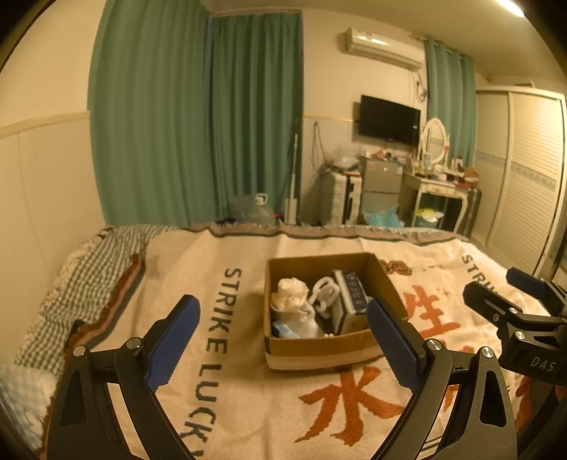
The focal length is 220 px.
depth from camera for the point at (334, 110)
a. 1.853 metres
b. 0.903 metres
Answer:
a
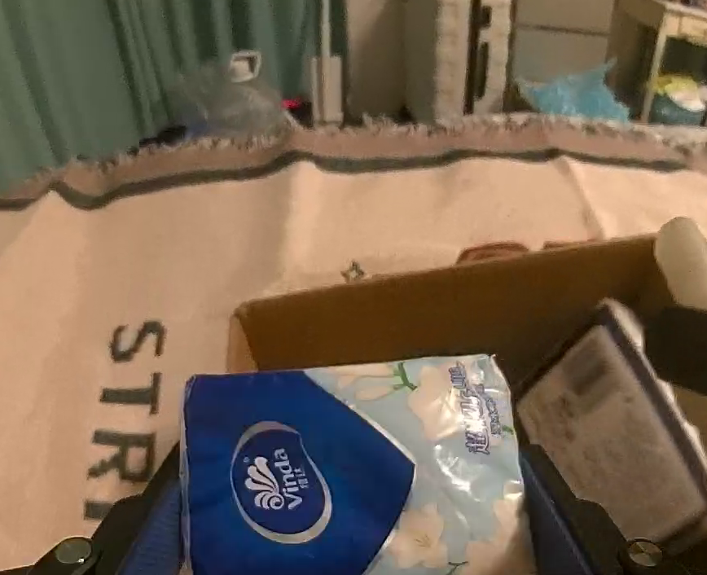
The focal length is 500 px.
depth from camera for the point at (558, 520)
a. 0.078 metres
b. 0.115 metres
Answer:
a
